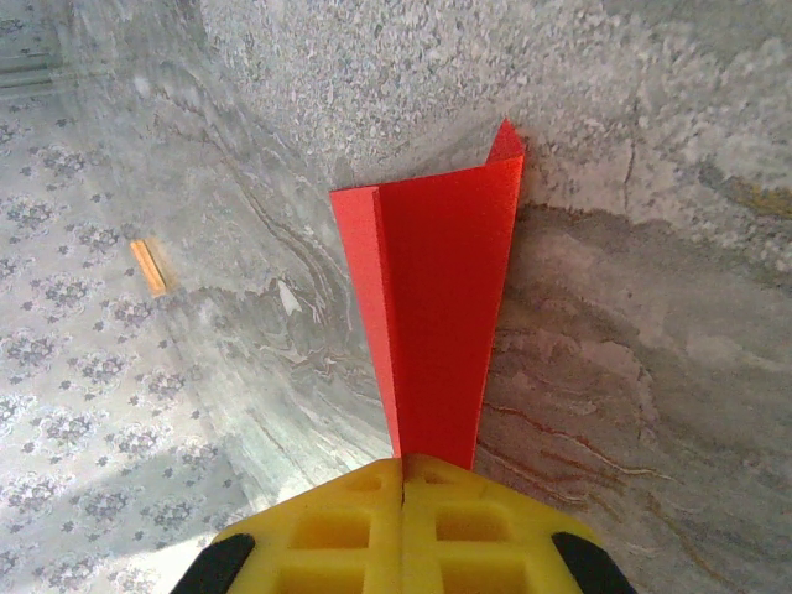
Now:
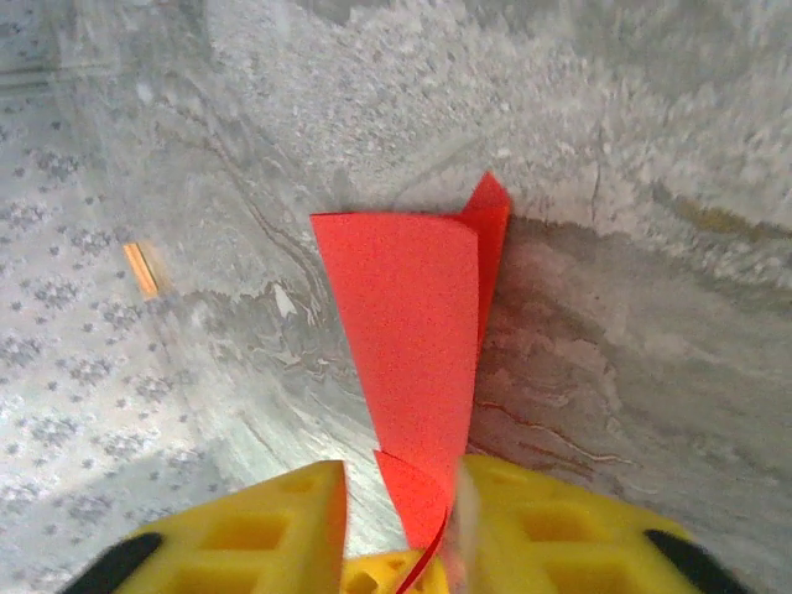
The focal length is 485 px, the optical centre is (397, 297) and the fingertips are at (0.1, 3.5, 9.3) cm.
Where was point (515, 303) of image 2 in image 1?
[535, 301]
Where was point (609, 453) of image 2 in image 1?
[643, 467]
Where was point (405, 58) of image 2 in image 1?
[409, 31]
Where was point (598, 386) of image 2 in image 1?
[630, 393]
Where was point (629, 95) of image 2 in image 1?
[672, 59]
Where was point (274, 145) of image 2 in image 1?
[272, 134]
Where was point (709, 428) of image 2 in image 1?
[764, 444]
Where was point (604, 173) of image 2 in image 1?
[640, 152]
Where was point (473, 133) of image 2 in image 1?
[486, 111]
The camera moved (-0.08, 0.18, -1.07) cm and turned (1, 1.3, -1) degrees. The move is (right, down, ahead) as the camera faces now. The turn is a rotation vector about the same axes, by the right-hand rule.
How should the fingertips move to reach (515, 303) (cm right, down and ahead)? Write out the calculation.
In image 1: (535, 301)
Lens distortion: small
With the camera's turn undone = (535, 301) rotated by (-1, -1.3, 1) degrees = (523, 312)
Parallax in y = 312 - 303 = 9 px, too small to triangulate
Depth ≈ 11.6 cm
Right of the camera = (x - centre x) * depth / focal length = (515 - 397) * 11.6 / 485 = 2.8 cm
Down from the camera = (y - centre y) * depth / focal length = (303 - 297) * 11.6 / 485 = 0.1 cm
Offset = (right, down, depth) - fingertips = (2.8, 0.1, 11.6) - (0.1, 3.5, 9.3) = (2.7, -3.4, 2.3) cm
If I closed now, would that point be between the fingertips? no
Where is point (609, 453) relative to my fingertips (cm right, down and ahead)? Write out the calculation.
In image 1: (643, 467)
Lens distortion: small
With the camera's turn undone = (643, 467) rotated by (-1, -1.3, 1) degrees = (628, 479)
Parallax in y = 479 - 453 = 26 px
Pixels from centre = 479 - 297 = 182 px
Depth = (focal length * move down - pixels from centre * move ahead) / parallax = (485 * 0.18 - 182 * (-1.07)) / 26 = (87.3 - (-194.74)) / 26 = 282.04 / 26 = 10.8 cm
Right of the camera = (x - centre x) * depth / focal length = (609 - 397) * 10.8 / 485 = 4.7 cm
Down from the camera = (y - centre y) * depth / focal length = (453 - 297) * 10.8 / 485 = 3.5 cm
Offset = (right, down, depth) - fingertips = (4.7, 3.5, 10.8) - (0.1, 3.5, 9.3) = (4.6, 0.0, 1.5) cm
If I closed now, would that point be between the fingertips? maybe
